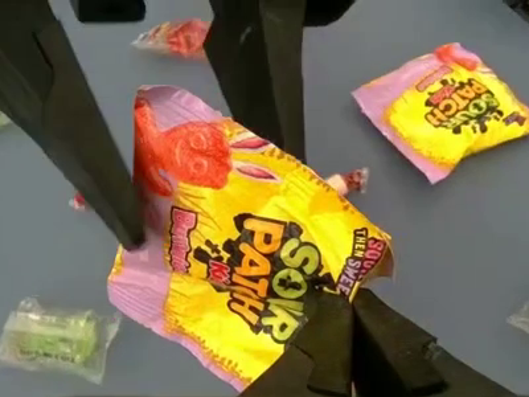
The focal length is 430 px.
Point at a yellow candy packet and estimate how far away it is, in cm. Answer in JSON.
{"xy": [441, 105], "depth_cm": 23.4}
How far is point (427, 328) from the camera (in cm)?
20.1
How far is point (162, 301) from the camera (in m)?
0.114
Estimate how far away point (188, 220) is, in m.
0.105
